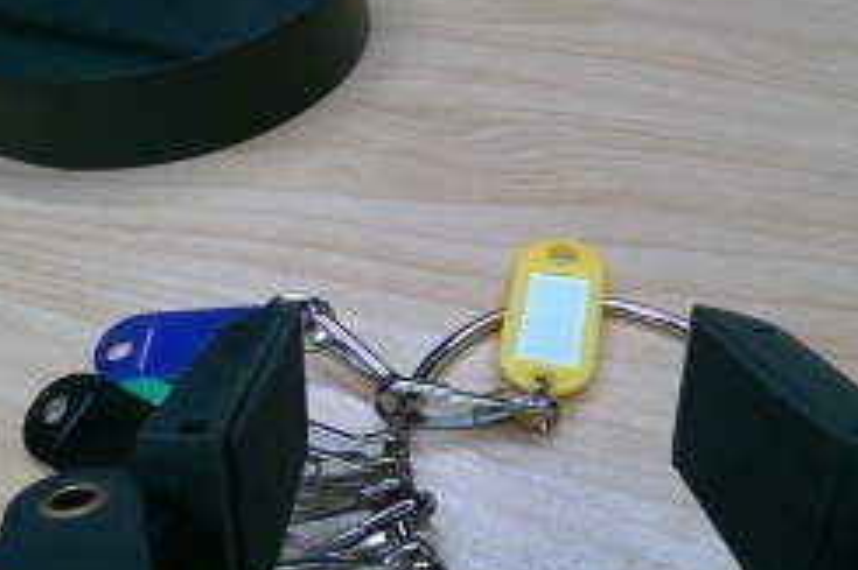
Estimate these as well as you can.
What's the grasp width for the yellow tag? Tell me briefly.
Somewhere near 2.1 centimeters.
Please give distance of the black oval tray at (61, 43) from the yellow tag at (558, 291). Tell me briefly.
approx 21.4 centimeters
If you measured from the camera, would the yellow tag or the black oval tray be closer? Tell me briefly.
Going with the yellow tag.
